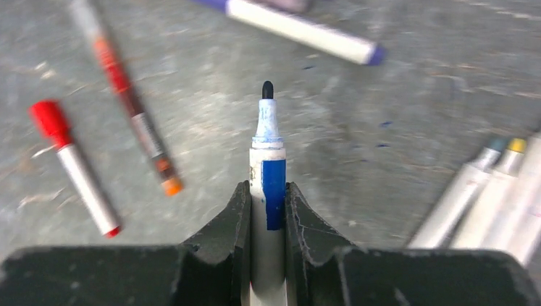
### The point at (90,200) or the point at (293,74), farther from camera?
The point at (90,200) sits farther back.

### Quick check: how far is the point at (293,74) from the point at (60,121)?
Looks like 16.7 centimeters.

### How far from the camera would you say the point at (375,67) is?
It's 18.4 centimeters away.

